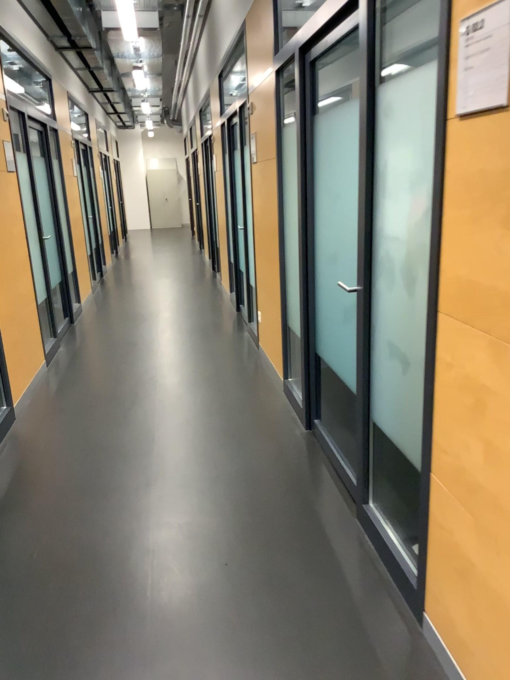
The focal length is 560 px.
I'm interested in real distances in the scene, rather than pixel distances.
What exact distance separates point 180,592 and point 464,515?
3.60ft

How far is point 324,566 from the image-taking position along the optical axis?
2164mm

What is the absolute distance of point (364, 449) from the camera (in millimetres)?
2910

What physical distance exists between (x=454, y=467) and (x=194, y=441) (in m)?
1.95

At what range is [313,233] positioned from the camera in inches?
123

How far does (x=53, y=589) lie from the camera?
209 cm

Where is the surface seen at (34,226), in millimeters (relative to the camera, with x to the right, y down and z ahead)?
(-1813, -882, 4652)

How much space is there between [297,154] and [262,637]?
7.31 ft

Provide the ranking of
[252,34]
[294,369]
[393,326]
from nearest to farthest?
[393,326], [294,369], [252,34]

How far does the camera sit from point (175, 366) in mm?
4508

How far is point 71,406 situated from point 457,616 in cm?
287

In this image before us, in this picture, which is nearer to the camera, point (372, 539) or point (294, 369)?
point (372, 539)

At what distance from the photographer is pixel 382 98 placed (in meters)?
1.90

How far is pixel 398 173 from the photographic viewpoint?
1853 mm

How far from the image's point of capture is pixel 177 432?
11.0ft

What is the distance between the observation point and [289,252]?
10.4ft

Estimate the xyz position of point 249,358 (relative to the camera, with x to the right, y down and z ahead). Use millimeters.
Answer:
(-35, 216, 4668)

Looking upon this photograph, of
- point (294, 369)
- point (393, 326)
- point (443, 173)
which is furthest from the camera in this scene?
point (294, 369)

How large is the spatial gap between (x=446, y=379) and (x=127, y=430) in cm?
232

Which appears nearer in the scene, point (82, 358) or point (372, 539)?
point (372, 539)

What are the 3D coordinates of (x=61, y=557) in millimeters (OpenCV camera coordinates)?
(-775, 906, 2262)

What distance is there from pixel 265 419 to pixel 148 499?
1.04 m
